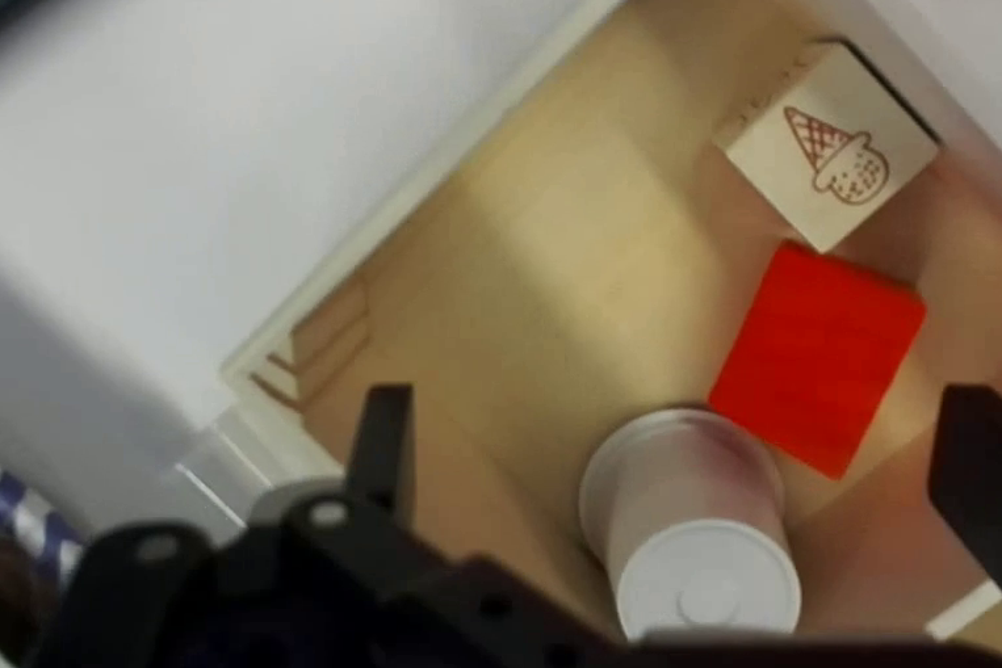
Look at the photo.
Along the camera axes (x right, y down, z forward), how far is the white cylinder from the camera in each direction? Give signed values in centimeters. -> (4.3, 3.9, 21.1)
